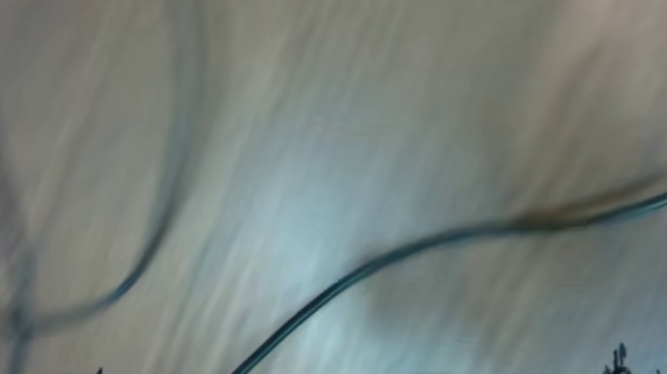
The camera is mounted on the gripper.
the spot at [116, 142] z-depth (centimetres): 28.7
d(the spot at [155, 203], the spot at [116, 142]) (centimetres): 3.7
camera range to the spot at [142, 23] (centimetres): 28.7
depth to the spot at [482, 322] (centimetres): 25.1
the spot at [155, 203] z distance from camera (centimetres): 28.2
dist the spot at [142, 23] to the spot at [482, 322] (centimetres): 22.0
